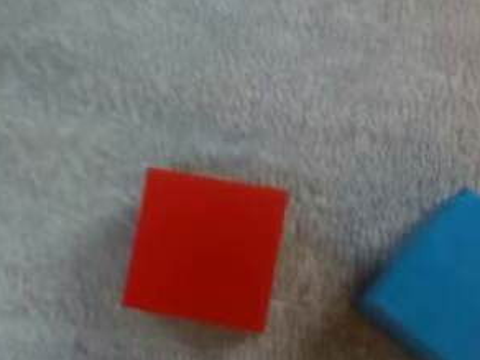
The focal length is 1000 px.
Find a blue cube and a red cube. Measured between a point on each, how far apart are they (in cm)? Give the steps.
Blue cube: at (472, 290), depth ≈ 25.5 cm
Red cube: at (209, 232), depth ≈ 26.5 cm
Difference in the image plane ≈ 6.7 cm
Depth difference = 26.5 - 25.5 = 1.0 cm
Total distance = sqrt(difference in the image plane^2 + depth difference^2) = sqrt(6.7^2 + 1.0^2) = 6.8 cm
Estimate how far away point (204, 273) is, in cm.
26.4
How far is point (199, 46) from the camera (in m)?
0.310
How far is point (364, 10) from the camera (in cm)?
30.6
